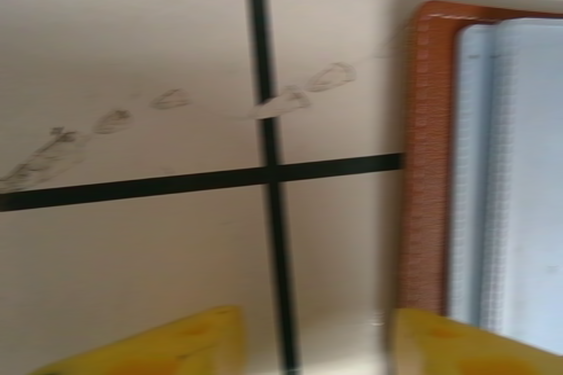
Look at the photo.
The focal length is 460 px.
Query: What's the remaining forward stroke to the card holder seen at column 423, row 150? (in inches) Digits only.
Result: 1.1
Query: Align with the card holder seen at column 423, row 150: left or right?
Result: right
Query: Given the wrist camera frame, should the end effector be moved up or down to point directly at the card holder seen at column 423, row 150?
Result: up
